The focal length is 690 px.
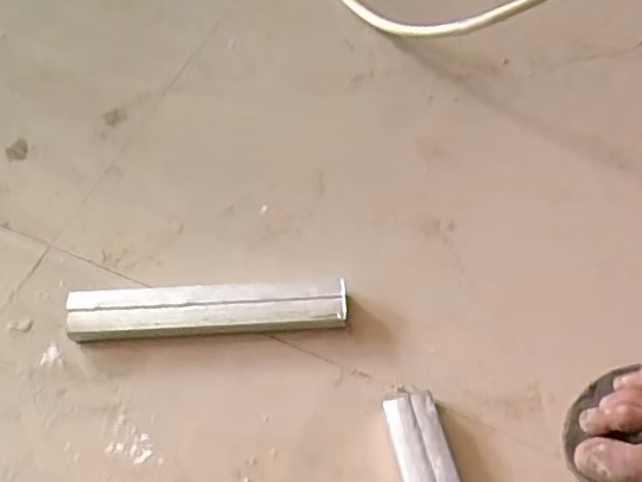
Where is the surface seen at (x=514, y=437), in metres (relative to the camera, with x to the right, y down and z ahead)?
(0.136, 0.138, 0.484)

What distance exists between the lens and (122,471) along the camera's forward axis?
0.476 m

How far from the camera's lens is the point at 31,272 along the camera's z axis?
56.9cm

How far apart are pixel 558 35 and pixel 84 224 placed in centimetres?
49.0

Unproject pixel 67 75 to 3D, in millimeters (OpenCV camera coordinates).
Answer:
(-257, -167, 696)

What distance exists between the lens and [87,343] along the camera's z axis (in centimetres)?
52.8

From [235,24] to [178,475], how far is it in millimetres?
454

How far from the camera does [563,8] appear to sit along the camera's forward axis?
693mm

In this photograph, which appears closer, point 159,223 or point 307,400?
point 307,400

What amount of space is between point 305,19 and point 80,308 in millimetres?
386

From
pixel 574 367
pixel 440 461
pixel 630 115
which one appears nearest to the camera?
pixel 440 461

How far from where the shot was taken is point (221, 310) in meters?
0.523

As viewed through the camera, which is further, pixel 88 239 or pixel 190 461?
pixel 88 239

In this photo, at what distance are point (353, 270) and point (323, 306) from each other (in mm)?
46

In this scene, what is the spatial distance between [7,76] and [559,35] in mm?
560

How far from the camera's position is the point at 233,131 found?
638 mm

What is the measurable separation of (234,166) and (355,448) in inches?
10.51

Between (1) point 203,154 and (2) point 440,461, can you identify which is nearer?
(2) point 440,461

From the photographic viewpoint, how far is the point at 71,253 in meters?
0.577

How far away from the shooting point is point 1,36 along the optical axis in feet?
2.460

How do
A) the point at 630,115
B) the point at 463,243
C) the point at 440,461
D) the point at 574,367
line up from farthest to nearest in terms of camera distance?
1. the point at 630,115
2. the point at 463,243
3. the point at 574,367
4. the point at 440,461

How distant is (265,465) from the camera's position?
1.556 ft

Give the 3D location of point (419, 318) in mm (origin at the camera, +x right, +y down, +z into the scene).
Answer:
(76, 60, 530)
